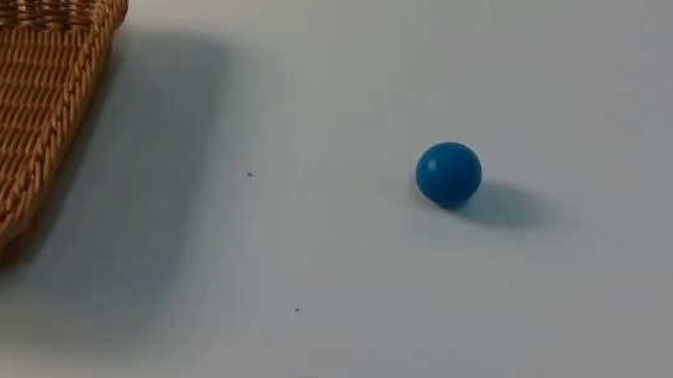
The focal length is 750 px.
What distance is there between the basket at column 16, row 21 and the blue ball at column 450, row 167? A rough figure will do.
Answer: Around 379mm
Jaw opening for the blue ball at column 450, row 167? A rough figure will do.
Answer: Around 42mm
